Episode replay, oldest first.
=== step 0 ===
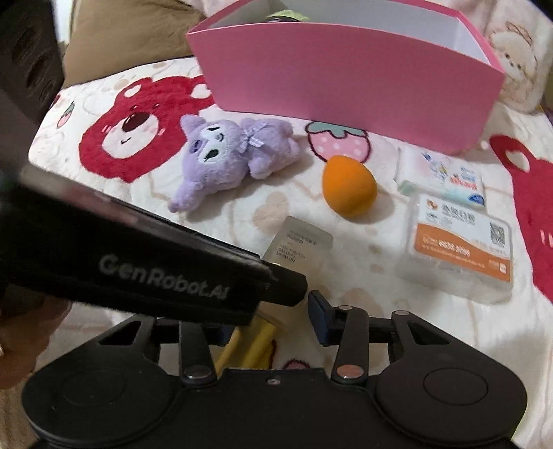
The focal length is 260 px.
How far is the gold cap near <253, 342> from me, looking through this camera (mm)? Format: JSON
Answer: {"estimate_mm": 140}
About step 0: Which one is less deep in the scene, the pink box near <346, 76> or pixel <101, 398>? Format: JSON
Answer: {"estimate": "pixel <101, 398>"}
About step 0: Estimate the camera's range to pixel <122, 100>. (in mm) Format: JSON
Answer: {"estimate_mm": 337}
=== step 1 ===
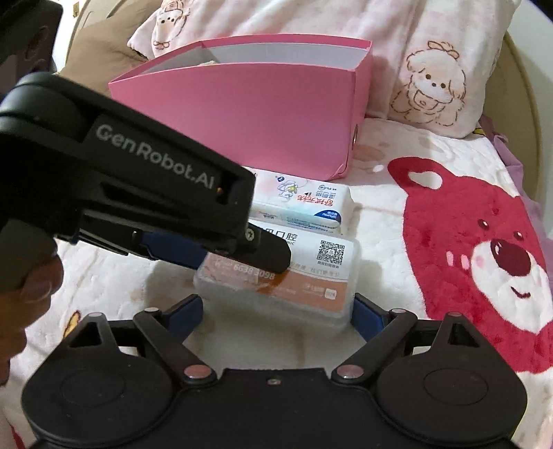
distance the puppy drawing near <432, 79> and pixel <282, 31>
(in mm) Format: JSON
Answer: {"estimate_mm": 238}
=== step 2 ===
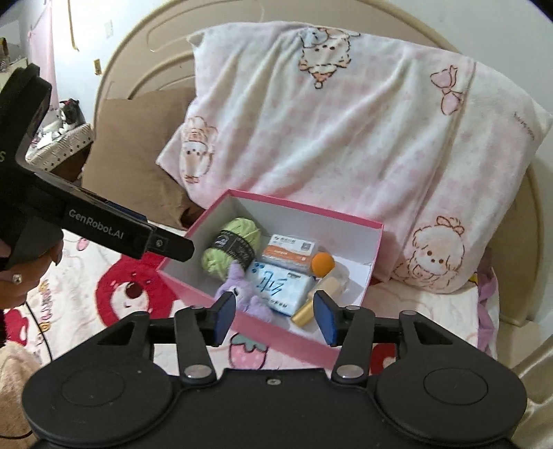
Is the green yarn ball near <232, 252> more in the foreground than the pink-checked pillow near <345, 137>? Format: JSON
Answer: {"estimate": false}
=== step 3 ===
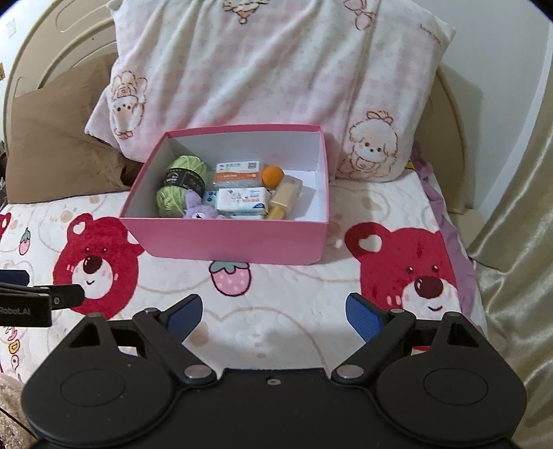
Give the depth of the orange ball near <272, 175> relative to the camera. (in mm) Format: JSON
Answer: {"estimate_mm": 434}
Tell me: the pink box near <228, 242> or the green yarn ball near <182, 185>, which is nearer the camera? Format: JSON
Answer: {"estimate": "pink box"}
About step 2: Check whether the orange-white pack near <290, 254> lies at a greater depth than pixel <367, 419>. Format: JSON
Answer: {"estimate": true}
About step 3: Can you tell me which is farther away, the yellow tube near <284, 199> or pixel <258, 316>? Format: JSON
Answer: {"estimate": "yellow tube near <284, 199>"}
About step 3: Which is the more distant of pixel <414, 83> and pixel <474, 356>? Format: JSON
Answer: {"estimate": "pixel <414, 83>"}
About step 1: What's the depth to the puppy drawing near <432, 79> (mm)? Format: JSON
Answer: {"estimate_mm": 251}
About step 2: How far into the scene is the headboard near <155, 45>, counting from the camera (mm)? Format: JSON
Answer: {"estimate_mm": 521}
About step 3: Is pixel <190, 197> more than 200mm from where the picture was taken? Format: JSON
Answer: {"estimate": true}
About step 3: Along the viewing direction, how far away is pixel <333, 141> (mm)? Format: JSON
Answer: {"estimate_mm": 417}
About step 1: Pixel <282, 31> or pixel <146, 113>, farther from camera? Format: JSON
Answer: {"estimate": "pixel <282, 31>"}
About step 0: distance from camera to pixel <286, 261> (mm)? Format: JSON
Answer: {"estimate_mm": 152}
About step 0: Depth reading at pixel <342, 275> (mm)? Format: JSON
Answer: {"estimate_mm": 168}
